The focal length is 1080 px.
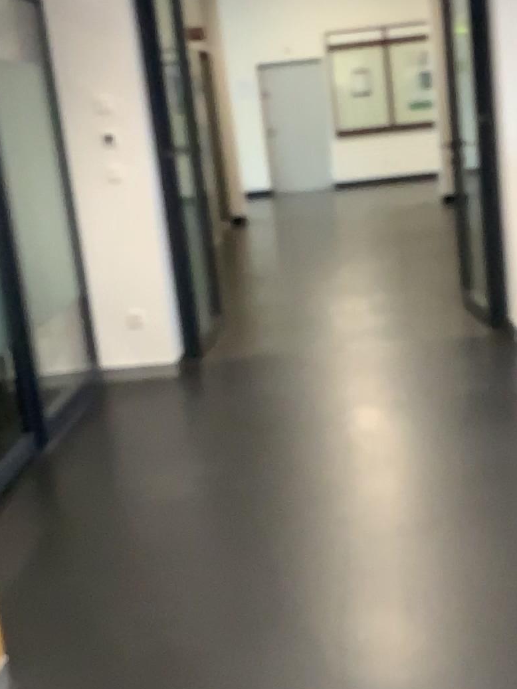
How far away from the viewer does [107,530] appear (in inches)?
153

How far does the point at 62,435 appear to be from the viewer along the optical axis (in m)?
4.98

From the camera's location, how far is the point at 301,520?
12.3 feet

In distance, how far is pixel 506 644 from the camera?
9.03 feet

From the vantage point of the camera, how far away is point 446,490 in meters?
3.82

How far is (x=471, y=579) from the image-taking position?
3127mm

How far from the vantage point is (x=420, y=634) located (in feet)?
9.37

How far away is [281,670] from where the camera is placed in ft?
9.13

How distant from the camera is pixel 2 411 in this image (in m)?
4.92
